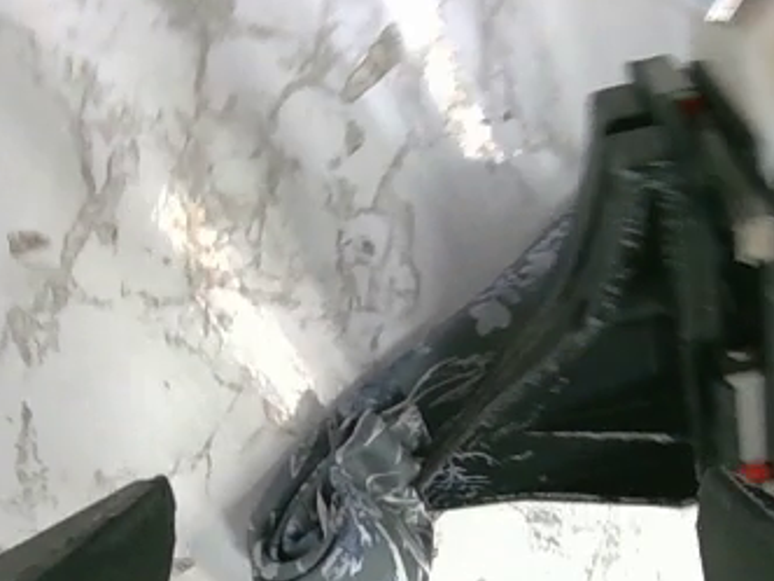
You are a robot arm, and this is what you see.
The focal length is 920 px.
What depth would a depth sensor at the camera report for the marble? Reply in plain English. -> It's roughly 22.0 cm from the lens.
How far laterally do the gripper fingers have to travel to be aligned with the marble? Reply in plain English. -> For the marble: 8.1 cm left.
